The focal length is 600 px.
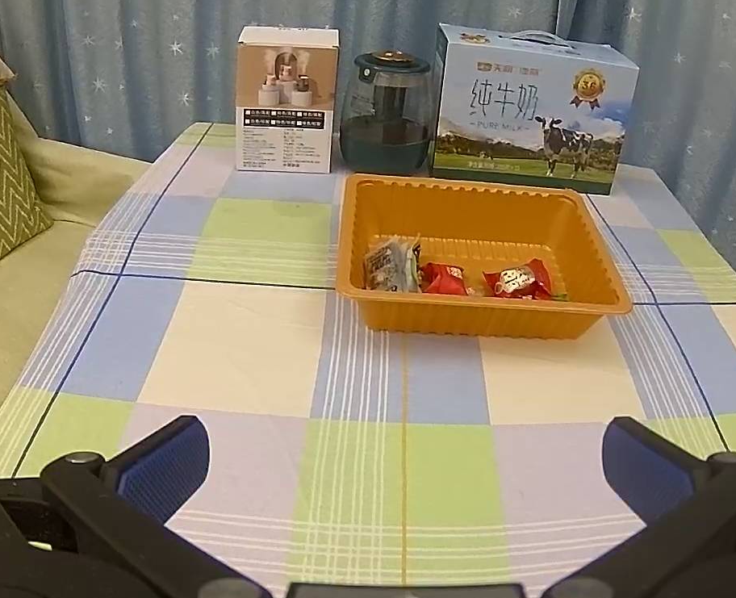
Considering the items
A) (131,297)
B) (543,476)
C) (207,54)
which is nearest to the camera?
(543,476)

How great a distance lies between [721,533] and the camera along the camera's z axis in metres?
0.067

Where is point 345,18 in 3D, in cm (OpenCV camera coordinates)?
(-4.7, -52.1, 104.0)

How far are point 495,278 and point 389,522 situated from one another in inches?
11.99

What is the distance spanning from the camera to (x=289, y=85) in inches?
30.08

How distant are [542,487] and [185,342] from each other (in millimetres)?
339

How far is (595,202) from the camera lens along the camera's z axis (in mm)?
829

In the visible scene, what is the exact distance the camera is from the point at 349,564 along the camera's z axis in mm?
380

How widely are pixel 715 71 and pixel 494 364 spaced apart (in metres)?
0.727

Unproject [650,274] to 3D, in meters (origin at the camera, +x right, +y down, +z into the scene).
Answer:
(0.346, -0.028, 0.686)

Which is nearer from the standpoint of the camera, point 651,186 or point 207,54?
point 651,186

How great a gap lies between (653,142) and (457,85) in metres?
0.452

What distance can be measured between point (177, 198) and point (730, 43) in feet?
3.005

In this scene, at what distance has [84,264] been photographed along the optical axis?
628mm

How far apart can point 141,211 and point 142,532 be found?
71.5 cm

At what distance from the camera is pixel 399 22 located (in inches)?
40.10

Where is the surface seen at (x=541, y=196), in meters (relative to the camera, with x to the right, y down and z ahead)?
(0.201, -0.119, 0.674)

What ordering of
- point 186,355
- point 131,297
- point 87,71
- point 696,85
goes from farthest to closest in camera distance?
point 87,71 > point 696,85 > point 131,297 > point 186,355

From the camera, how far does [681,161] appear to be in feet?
3.202

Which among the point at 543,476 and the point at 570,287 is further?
the point at 570,287

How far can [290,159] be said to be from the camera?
0.825 meters

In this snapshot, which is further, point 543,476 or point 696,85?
point 696,85

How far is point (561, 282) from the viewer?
0.655m
